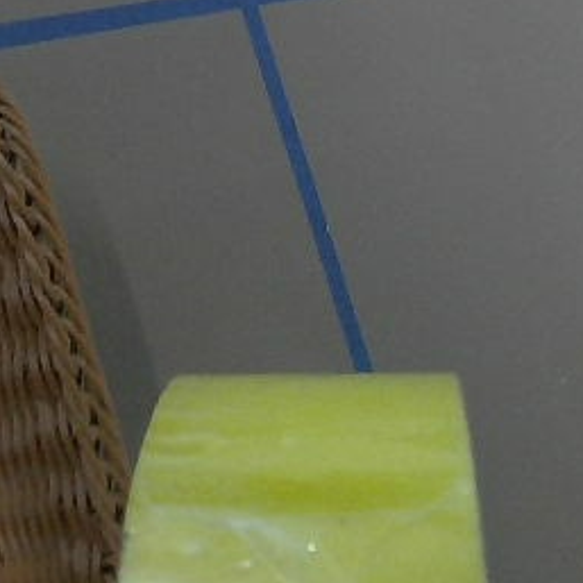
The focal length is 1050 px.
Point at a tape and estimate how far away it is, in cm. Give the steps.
Position in the image: (307, 516)
Endpoints: (128, 525), (477, 525)
Size in pixels = 477 − 128 = 349 px
Real size ≈ 4.8 cm
Depth = focal length × real size ÷ size in pixels = 1050 × 4.8 ÷ 349 = 14.4 cm
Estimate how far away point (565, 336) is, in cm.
55.8
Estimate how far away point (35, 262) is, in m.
0.318
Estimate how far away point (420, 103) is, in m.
0.534
